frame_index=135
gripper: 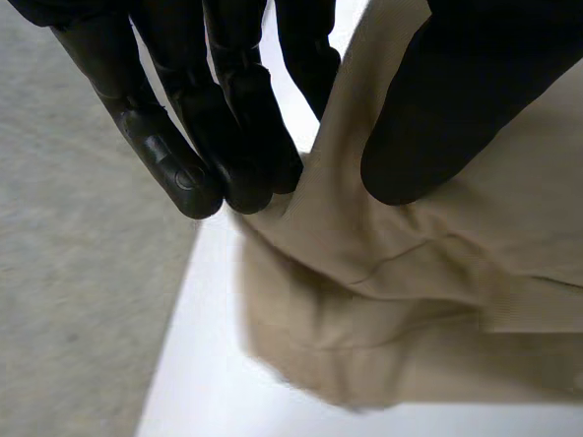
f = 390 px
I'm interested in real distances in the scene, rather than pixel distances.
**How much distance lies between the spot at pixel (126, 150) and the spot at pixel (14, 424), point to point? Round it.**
The distance is about 32 cm.

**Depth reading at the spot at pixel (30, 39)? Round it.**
It's about 43 cm away.

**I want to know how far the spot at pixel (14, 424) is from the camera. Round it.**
About 39 cm.

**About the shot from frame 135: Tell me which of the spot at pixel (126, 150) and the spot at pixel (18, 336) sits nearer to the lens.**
The spot at pixel (18, 336) is in front.

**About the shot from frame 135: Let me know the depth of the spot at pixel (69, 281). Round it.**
The camera is 43 cm from the spot at pixel (69, 281).

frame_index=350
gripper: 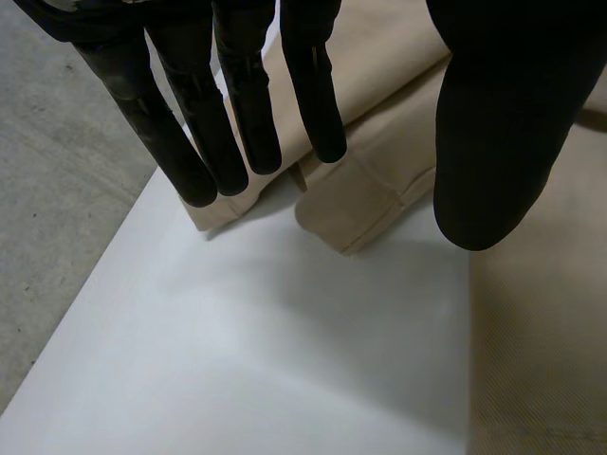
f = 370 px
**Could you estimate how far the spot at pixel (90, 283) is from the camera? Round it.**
45 cm, roughly.

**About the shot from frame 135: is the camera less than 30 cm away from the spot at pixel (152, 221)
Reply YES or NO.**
NO

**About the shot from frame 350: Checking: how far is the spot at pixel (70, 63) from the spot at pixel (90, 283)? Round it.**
Around 28 cm.

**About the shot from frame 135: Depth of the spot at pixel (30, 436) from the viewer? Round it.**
It's 39 cm away.

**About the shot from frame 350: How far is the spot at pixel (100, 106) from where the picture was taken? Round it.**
About 48 cm.

